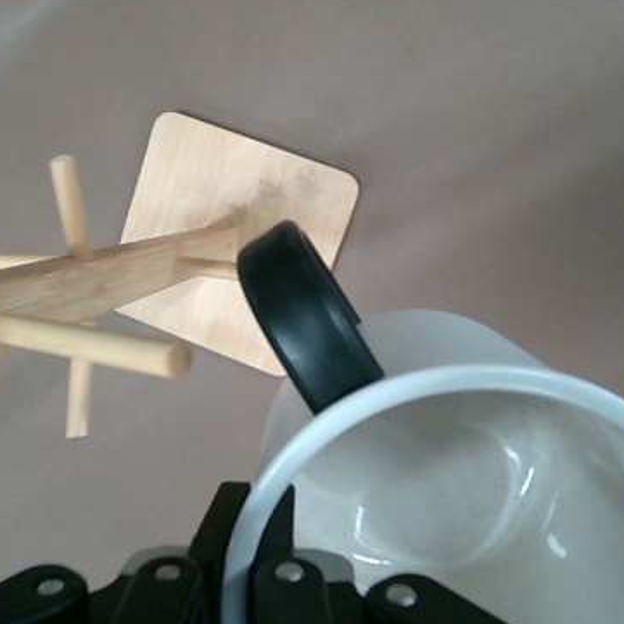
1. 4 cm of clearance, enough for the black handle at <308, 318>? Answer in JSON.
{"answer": true}
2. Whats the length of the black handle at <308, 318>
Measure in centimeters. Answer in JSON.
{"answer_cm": 3.5}
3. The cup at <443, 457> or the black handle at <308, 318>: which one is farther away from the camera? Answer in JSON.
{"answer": "cup"}
